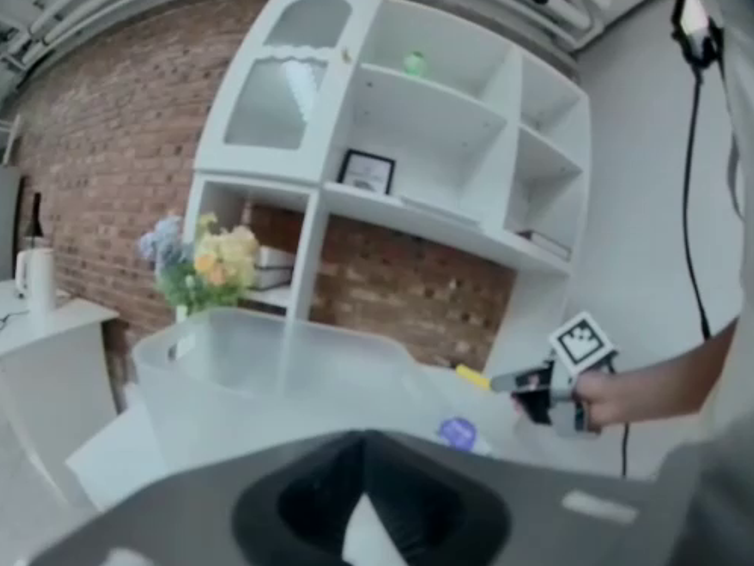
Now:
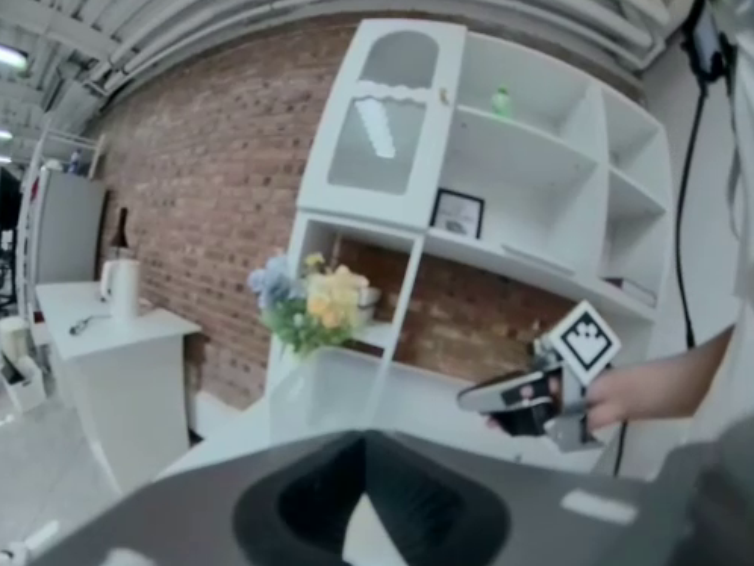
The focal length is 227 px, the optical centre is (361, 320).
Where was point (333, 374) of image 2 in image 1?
[232, 336]
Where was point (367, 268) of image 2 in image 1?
[277, 233]
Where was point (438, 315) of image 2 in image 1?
[354, 278]
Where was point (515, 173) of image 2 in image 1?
[427, 134]
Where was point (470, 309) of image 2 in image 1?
[385, 270]
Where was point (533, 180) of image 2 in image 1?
[446, 142]
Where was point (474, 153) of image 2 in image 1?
[384, 114]
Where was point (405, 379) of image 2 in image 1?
[303, 334]
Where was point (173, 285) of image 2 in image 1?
[89, 271]
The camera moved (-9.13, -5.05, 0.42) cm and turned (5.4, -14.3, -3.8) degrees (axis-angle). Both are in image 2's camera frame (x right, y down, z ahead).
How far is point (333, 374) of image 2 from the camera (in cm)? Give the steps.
In image 1: (232, 336)
Lens distortion: too large to triangulate
Estimated depth ≈ 45.6 cm
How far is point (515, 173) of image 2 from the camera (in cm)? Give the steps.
In image 1: (427, 134)
Lens distortion: too large to triangulate
Estimated depth ≈ 55.4 cm
